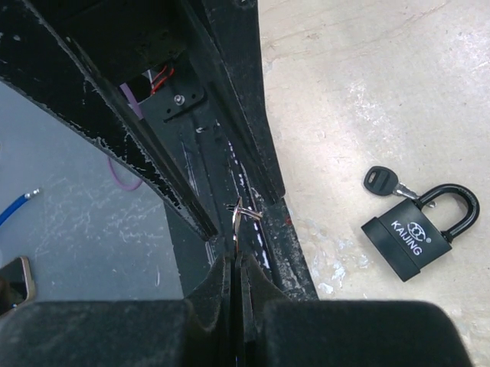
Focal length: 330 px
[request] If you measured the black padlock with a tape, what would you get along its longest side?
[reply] 9 cm
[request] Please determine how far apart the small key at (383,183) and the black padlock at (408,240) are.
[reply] 6 cm
